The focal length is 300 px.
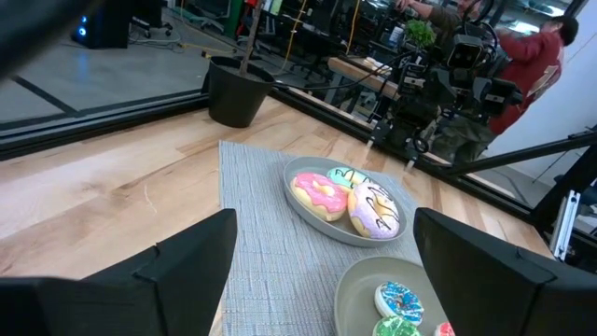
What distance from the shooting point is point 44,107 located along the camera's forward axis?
1.901 metres

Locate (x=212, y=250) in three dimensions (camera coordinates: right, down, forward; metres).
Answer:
(-0.025, 0.022, 0.084)

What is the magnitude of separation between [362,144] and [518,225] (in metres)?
0.381

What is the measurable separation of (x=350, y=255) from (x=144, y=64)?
3515mm

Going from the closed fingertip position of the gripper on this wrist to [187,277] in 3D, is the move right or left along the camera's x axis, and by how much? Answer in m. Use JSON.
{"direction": "left", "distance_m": 0.037}

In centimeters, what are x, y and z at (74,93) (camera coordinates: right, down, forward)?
(-164.9, -55.8, 217.3)

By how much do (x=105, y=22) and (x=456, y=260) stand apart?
3.932 m

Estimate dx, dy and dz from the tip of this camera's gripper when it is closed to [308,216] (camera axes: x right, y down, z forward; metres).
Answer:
(-0.001, 0.038, 0.272)

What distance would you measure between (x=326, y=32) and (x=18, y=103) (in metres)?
2.668

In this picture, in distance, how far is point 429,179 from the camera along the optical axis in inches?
27.37

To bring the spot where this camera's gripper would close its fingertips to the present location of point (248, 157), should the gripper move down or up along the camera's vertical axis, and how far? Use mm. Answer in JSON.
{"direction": "up", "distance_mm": 40}

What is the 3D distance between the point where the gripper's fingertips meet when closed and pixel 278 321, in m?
0.186

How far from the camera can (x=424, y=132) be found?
0.705 metres

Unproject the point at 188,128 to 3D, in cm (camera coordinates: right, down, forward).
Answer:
(-18.1, -6.8, 48.7)

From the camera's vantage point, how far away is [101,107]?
214.7cm

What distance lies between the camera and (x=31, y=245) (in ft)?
0.772

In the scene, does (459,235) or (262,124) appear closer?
(459,235)

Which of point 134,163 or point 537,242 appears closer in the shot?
point 134,163

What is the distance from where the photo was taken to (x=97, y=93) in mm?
2297

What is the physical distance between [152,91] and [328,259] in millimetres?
2832

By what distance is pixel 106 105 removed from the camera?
2199 mm

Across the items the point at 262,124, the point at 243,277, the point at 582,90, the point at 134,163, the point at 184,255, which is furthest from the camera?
the point at 582,90

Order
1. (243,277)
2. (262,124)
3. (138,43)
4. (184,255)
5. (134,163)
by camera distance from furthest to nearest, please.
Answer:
(138,43), (262,124), (134,163), (243,277), (184,255)

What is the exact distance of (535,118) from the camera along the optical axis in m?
3.336

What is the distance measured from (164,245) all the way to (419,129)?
713 mm

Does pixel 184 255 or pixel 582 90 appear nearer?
pixel 184 255

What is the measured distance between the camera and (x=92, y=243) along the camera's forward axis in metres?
0.256
